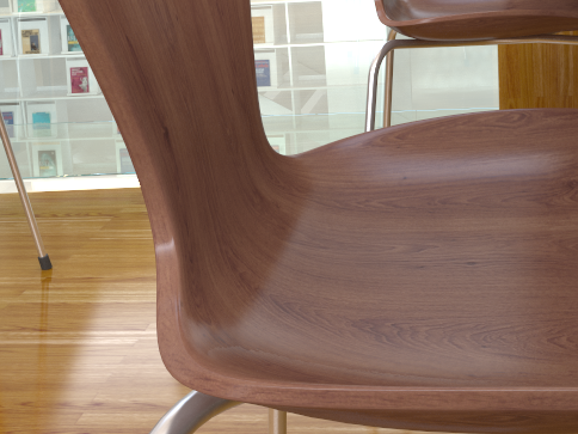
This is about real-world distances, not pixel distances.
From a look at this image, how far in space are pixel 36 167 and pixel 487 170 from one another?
5.47ft

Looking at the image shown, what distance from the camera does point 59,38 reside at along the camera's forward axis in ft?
6.80

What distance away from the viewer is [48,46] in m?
2.08

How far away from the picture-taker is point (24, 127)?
213 centimetres

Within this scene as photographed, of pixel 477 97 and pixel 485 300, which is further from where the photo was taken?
pixel 477 97

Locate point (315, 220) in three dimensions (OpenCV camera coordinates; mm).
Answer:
(14, 2, 546)

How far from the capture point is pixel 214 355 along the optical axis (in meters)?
0.35

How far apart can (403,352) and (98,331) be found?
1083mm

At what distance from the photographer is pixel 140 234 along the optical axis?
1848mm

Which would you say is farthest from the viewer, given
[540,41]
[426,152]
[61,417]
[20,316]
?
[20,316]

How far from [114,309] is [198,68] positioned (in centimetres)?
108

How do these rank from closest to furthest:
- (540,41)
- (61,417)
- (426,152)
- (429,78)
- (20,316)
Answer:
(426,152) < (61,417) < (540,41) < (20,316) < (429,78)

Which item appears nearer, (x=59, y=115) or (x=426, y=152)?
(x=426, y=152)

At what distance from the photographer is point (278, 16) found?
6.64 feet

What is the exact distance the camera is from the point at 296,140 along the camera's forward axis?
2.09 meters

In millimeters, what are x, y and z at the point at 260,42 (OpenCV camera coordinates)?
(-55, -339, 2041)

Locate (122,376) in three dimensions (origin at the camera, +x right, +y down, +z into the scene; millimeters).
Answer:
(-200, 190, 1292)

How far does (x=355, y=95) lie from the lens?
2056 millimetres

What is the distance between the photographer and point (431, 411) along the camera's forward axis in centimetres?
30

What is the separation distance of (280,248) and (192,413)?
0.13 metres

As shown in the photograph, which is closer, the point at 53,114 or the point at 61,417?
the point at 61,417

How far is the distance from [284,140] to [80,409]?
98cm

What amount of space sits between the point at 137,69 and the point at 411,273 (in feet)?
0.57
